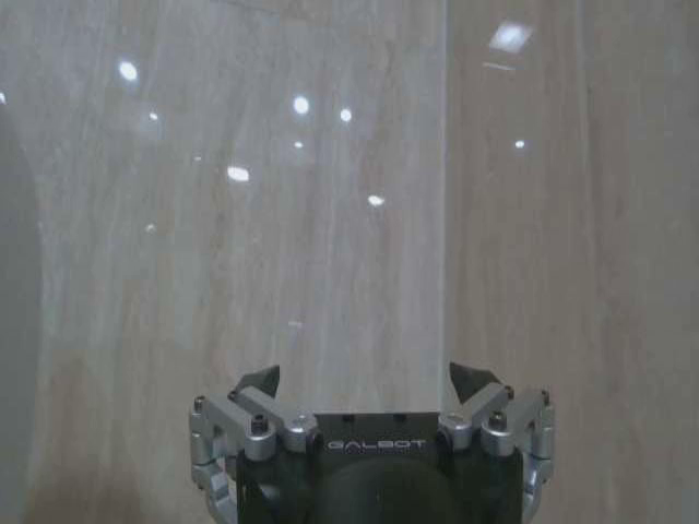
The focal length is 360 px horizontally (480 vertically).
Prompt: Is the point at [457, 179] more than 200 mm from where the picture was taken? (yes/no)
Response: yes

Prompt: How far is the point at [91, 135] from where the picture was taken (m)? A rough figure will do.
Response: Maybe 0.44 m.

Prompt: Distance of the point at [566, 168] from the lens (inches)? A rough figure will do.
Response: Around 11 in.

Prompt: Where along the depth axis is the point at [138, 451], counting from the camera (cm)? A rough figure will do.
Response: Its depth is about 40 cm.

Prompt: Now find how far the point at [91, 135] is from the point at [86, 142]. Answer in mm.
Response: approx 8 mm

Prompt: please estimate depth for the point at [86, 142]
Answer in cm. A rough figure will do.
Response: 44 cm from the camera.

